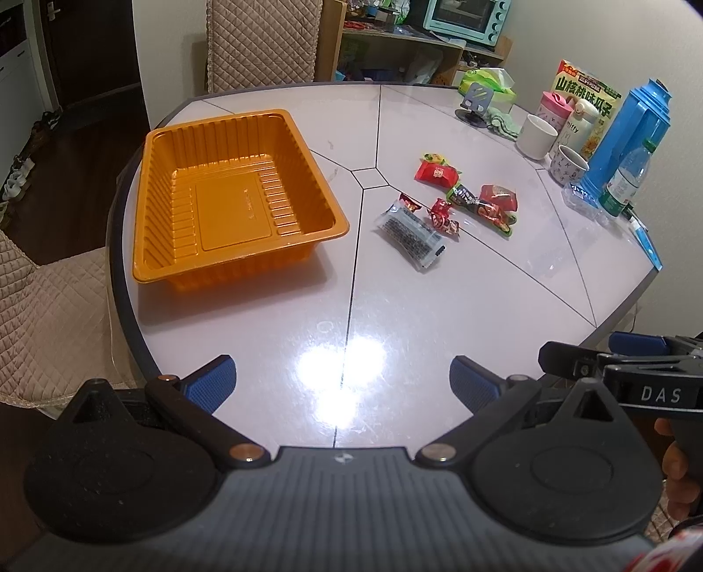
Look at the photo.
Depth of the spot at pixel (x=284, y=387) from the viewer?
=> About 29.3 centimetres.
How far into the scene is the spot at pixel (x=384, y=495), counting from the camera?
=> About 4.8 centimetres.
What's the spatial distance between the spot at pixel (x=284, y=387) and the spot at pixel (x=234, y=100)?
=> About 58.7 centimetres.
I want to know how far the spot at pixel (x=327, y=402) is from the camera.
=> About 29.0 centimetres.
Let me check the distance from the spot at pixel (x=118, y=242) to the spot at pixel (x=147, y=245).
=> About 11.9 centimetres.
